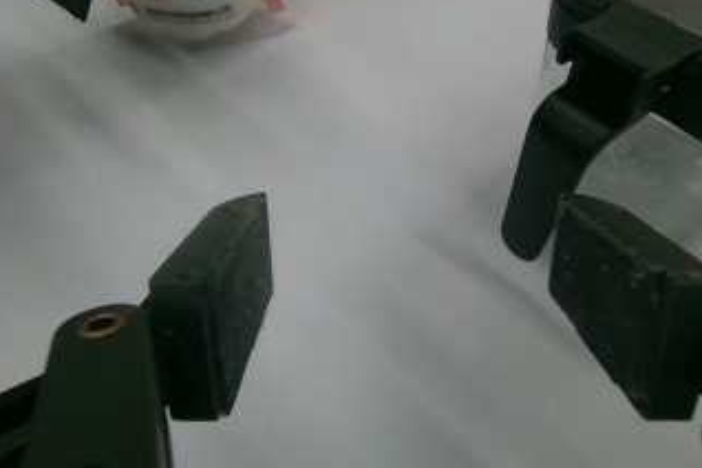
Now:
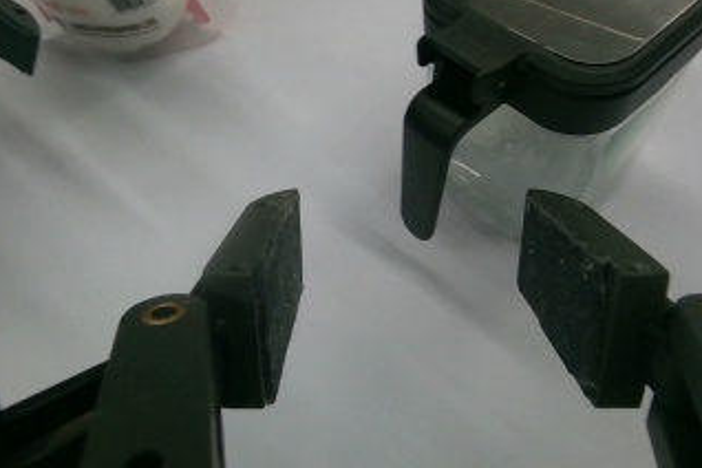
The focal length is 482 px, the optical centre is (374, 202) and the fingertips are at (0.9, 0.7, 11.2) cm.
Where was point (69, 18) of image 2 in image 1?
[143, 2]
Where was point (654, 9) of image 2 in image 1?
out of view
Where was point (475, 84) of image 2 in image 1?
[638, 87]
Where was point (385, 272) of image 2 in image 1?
[474, 292]
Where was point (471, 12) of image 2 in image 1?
[624, 2]
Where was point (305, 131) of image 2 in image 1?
[385, 131]
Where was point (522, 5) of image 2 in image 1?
out of view
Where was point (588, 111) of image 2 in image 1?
out of view
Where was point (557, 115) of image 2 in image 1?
out of view
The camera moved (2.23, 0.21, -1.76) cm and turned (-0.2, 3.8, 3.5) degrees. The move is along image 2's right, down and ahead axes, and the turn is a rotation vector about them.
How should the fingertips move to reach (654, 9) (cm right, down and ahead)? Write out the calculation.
Same point in image 1: out of view, so can't triangulate
Estimated depth: about 13.0 cm
Right of the camera = (x - centre x) * depth / focal length = (654 - 374) * 13.0 / 482 = 7.6 cm
Down from the camera = (y - centre y) * depth / focal length = (9 - 202) * 13.0 / 482 = -5.2 cm
Offset = (right, down, depth) - fingertips = (7.6, -5.2, 13.0) - (0.9, 0.7, 11.2) = (6.7, -5.9, 1.8) cm
Is that point where the fingertips would close? no
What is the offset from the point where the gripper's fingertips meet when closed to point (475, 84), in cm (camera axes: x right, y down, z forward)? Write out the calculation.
Same point in image 1: (638, 87)
Lens distortion: small
With the camera's turn undone = (638, 87) rotated by (0.2, -3.8, -3.5) degrees = (591, 75)
Disparity in x = 591 - 475 = 116 px
Pixels from centre = 591 - 374 = 217 px
Depth = (focal length * move right - pixels from centre * move ahead) / disparity = (482 * 2.23 - 217 * (-1.76)) / 116 = (1074.86 - (-381.92)) / 116 = 1456.78 / 116 = 12.6 cm
Right of the camera = (x - centre x) * depth / focal length = (475 - 374) * 12.6 / 482 = 2.6 cm
Down from the camera = (y - centre y) * depth / focal length = (84 - 202) * 12.6 / 482 = -3.1 cm
Offset = (right, down, depth) - fingertips = (2.6, -3.1, 12.6) - (0.9, 0.7, 11.2) = (1.7, -3.8, 1.4) cm
Is that point where the fingertips would close? no
